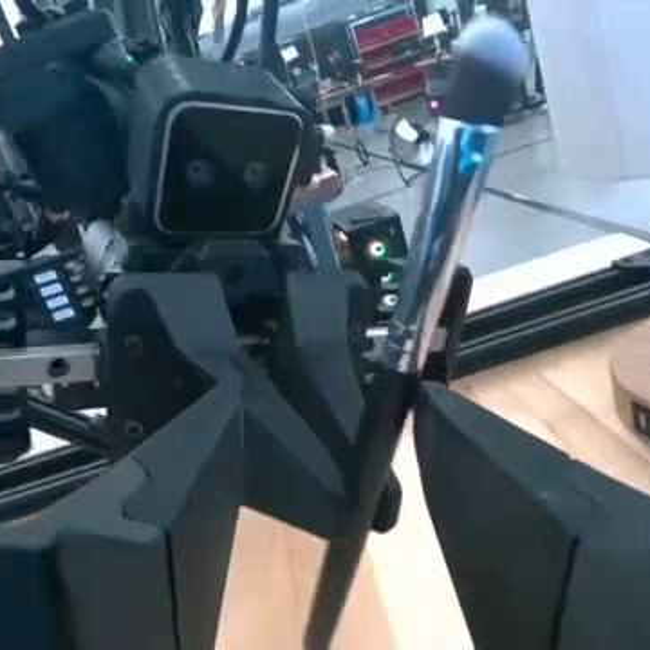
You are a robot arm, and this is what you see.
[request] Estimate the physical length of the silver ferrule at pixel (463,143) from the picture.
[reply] Somewhere around 4.2 cm.
